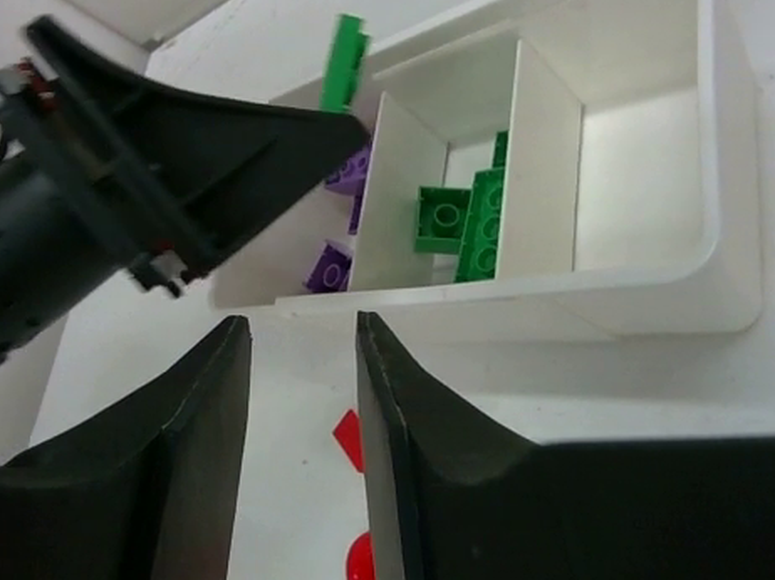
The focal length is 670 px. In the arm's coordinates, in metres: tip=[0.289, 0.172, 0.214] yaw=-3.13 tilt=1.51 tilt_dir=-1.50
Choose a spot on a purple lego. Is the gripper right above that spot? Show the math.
Purple lego: at (327, 279)
Where the gripper would land: (664, 484)
Offset right in the image ≈ -0.135 m
Offset up in the image ≈ 0.137 m
Image right, in the arm's axes = (cos(yaw), sin(yaw)) = (cos(-3.13), sin(-3.13)) = (-1.000, -0.012)
Image up, in the arm's axes = (-sin(yaw), cos(yaw)) = (0.012, -1.000)
Move = offset right * image right + offset up * image up = -0.135 * (-1.000, -0.012) + 0.137 * (0.012, -1.000) = (0.137, -0.135) m
Target = tip + move = (0.289, 0.172) + (0.137, -0.135) = (0.426, 0.037) m
Length of the move = sqrt(0.137^2 + (-0.135)^2) = 0.192 m
Lined up (within 0.02 m)? 0.192 >= 0.02, so no
